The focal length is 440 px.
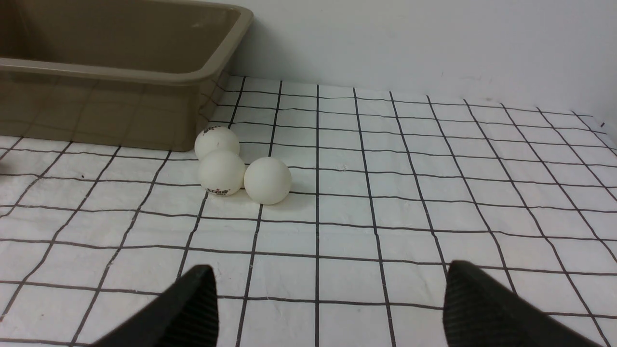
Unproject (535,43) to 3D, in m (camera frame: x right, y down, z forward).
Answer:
(0.264, -0.168, 0.534)

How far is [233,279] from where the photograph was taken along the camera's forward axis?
309 mm

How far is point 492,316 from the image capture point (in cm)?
9.0

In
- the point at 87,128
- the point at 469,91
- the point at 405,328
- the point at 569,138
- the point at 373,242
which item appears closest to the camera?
the point at 405,328

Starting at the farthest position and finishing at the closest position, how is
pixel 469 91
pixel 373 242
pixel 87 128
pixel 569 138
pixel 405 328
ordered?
pixel 469 91
pixel 569 138
pixel 87 128
pixel 373 242
pixel 405 328

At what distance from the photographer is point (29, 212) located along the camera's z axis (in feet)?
1.139

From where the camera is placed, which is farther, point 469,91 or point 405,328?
point 469,91

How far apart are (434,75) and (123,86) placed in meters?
0.376

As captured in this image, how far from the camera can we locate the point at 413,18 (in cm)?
53.0

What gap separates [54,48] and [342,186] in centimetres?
42.4

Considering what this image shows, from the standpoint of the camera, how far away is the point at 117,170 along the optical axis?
0.401m

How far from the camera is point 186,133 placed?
1.367 ft

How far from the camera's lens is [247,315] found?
28.6cm

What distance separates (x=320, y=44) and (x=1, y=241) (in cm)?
40.1

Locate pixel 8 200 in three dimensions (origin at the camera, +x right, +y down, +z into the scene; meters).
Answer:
(-0.252, 0.016, 0.358)

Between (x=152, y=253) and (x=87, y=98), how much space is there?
0.164 metres

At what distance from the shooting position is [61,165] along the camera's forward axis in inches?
15.84

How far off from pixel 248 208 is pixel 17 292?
169mm

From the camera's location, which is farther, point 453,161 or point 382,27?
point 382,27

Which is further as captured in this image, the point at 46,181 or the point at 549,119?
the point at 549,119

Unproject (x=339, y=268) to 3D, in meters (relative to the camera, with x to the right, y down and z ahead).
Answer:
(0.016, 0.065, 0.324)

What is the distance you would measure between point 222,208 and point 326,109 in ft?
0.719

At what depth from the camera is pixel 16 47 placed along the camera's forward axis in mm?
524
